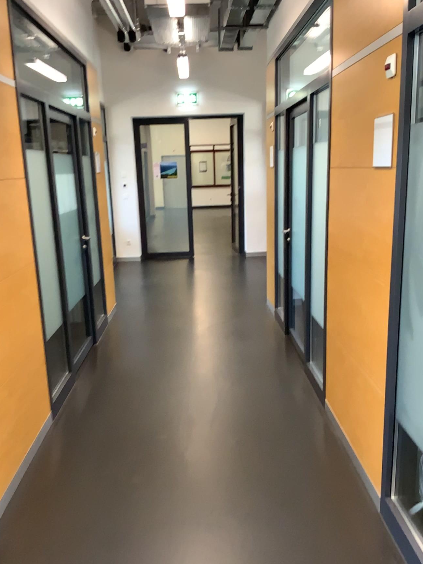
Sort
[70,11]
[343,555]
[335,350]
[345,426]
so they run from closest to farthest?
[343,555]
[345,426]
[335,350]
[70,11]

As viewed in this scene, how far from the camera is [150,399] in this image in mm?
3701

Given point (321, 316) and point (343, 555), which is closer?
point (343, 555)

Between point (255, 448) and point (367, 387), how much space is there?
33.1 inches

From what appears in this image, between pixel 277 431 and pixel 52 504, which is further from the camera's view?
pixel 277 431

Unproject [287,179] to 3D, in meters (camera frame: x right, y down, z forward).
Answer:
(0.70, -0.94, 4.79)

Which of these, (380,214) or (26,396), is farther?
(26,396)

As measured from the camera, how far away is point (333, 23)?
9.52ft

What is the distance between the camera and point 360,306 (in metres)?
2.57

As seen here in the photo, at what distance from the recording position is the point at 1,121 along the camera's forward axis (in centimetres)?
258

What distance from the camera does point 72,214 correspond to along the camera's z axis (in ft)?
14.8

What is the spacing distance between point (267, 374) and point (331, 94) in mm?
2114

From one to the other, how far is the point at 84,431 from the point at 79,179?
2.39 meters

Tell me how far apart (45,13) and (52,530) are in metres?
3.34

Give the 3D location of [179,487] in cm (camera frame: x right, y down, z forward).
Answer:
(-16, 105, 267)

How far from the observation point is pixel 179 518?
2428mm

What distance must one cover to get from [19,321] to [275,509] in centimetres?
164

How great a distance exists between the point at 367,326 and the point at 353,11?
154 centimetres

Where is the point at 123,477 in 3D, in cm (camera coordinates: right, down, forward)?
(-47, 104, 277)

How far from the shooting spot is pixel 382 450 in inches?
93.7

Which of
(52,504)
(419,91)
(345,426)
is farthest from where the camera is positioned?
(345,426)

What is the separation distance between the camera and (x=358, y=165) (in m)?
2.53

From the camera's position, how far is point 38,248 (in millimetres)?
3257
